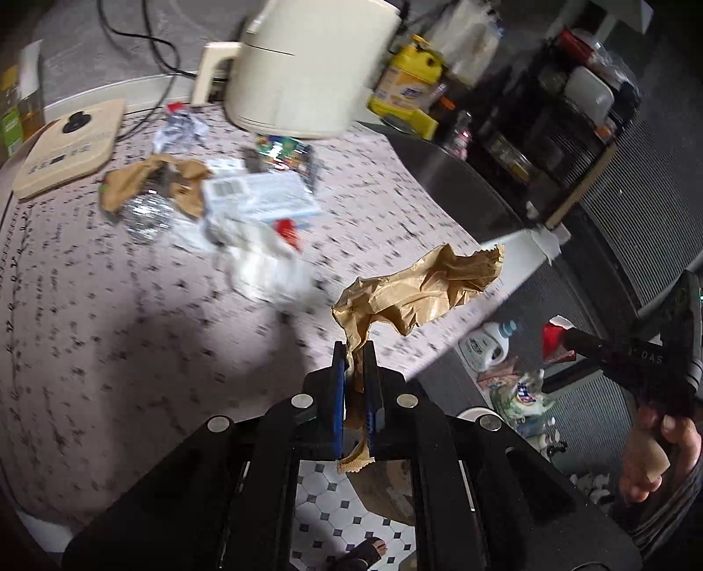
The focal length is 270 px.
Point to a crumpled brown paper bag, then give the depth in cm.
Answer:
[418,292], 11.1 cm

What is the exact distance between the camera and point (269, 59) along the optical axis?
24.3 centimetres

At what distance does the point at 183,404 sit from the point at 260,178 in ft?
0.693

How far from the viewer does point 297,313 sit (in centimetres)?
21.1

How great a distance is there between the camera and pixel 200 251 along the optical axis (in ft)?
0.676

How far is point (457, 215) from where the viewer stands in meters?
0.437

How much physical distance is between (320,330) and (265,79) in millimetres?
317

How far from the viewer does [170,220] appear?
19.6 centimetres

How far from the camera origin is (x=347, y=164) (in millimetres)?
373

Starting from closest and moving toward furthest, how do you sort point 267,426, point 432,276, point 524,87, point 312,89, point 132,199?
point 267,426 → point 432,276 → point 132,199 → point 312,89 → point 524,87

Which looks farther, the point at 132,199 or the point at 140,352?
the point at 132,199

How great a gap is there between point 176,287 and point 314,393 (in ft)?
0.520

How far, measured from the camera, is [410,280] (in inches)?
4.38

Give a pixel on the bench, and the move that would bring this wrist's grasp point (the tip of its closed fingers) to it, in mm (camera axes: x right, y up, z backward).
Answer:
(132,308), offset (-165, 15, -24)

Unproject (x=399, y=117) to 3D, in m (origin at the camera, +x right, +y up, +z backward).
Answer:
(0.127, 0.429, -0.604)

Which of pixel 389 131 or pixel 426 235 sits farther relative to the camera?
pixel 389 131

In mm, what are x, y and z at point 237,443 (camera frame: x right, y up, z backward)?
(-33, -47, -63)

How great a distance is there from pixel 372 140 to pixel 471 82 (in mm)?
463

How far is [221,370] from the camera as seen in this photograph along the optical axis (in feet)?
0.534
